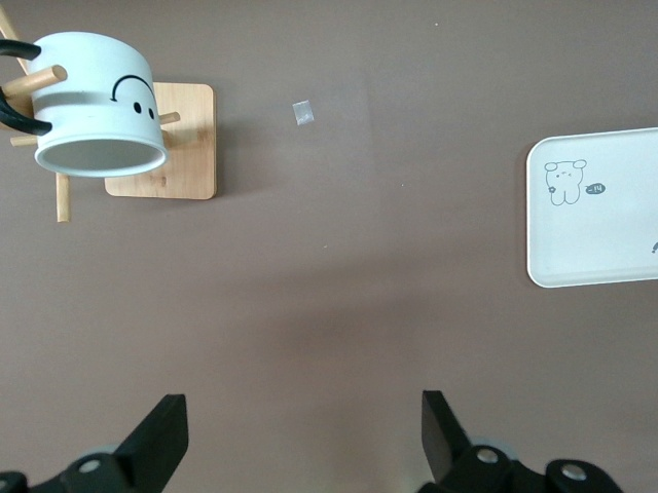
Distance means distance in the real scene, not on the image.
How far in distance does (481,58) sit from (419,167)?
0.169 m

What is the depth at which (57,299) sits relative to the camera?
0.620 meters

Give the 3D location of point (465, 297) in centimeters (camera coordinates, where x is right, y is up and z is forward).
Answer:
(20.1, -7.1, 60.3)

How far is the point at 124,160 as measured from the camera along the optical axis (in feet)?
1.184

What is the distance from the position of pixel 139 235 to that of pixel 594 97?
685mm

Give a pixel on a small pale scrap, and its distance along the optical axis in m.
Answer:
[302,113], 0.562 m

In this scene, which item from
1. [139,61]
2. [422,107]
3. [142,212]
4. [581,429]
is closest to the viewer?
[139,61]

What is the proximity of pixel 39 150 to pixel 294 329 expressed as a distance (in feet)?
1.353

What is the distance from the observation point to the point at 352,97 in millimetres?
557

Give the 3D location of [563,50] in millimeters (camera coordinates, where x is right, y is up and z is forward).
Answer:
(316, 274, 539)

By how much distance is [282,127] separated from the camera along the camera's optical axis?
56.6 centimetres

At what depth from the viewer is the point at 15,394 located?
2.132ft

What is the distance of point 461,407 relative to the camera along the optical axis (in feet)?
2.080

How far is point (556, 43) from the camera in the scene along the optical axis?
538mm

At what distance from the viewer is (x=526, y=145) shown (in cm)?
56.2

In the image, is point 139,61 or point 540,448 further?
point 540,448

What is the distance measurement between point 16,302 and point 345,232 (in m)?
0.529

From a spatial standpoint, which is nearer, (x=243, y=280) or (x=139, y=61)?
(x=139, y=61)
